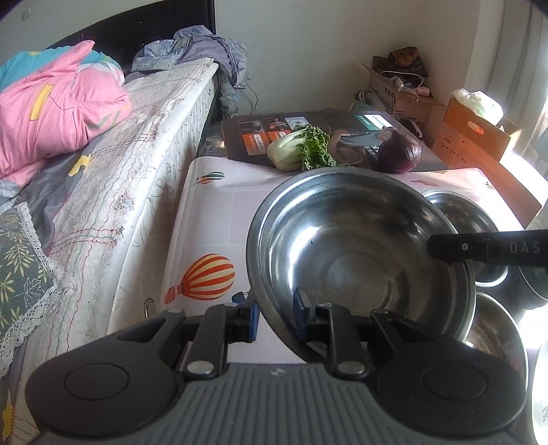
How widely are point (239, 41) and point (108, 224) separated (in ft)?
4.935

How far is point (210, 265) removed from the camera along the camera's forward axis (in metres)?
0.297

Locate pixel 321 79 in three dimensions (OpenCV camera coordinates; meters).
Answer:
(0.306, -1.029, 1.466)

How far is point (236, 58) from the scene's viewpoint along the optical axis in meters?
1.074

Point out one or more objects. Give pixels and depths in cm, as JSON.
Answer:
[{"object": "big steel bowl", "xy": [359, 260], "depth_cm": 19.1}, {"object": "tabletop", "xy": [219, 212], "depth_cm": 35.6}]

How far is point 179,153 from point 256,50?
3.769 feet

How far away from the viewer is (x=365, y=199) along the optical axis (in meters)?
0.198

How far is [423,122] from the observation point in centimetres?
128.3

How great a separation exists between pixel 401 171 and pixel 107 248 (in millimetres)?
534

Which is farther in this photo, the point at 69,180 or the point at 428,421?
the point at 69,180

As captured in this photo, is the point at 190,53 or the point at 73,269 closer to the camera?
the point at 73,269

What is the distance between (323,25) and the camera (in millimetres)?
1169

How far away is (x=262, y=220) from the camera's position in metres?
0.158

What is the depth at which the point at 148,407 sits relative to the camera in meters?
0.042

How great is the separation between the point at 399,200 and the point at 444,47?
1562 mm

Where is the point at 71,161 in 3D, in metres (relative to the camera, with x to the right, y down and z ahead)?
(-0.428, -0.151, 0.389)

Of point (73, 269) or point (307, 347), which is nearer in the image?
point (307, 347)

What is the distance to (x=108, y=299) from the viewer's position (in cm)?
25.0
